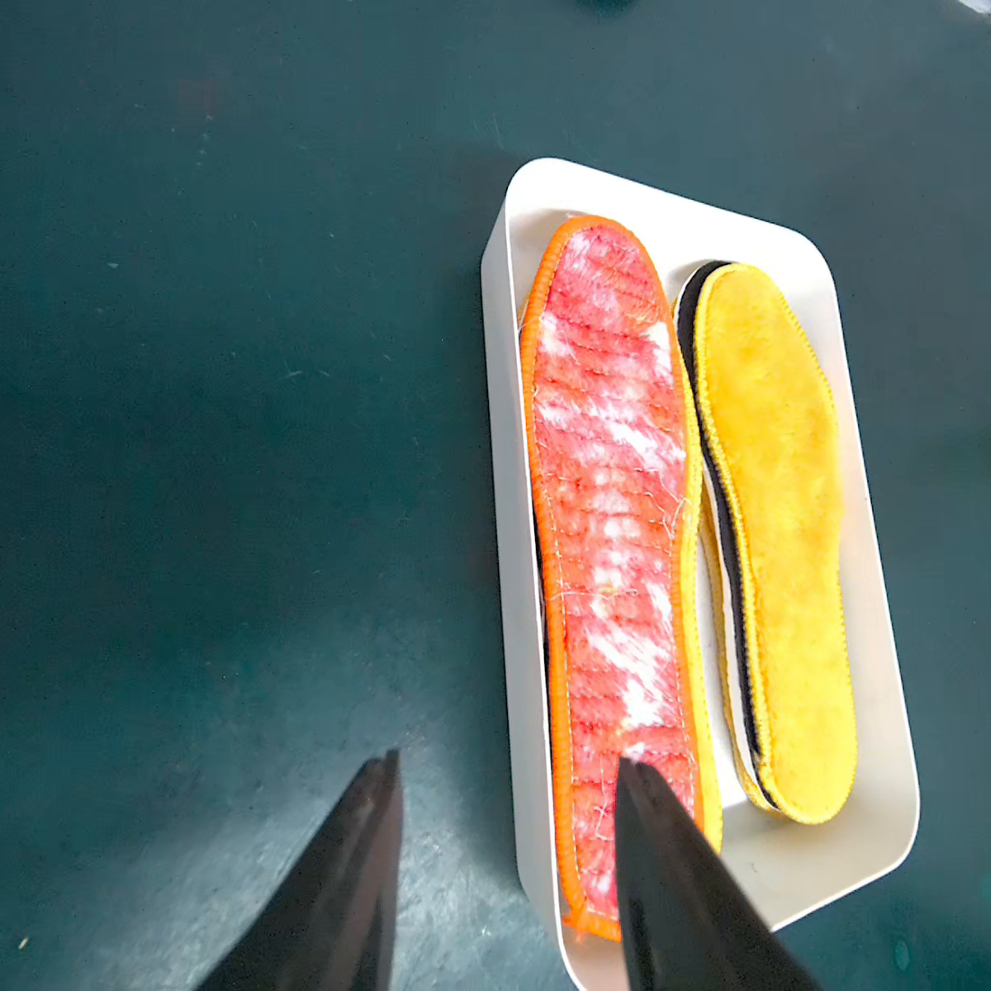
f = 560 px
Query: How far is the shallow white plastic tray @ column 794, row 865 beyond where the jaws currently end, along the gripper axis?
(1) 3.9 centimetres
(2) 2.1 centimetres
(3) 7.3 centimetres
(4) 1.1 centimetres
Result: 3
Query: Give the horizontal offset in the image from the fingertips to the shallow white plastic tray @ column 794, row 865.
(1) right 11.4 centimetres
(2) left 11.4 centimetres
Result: 1
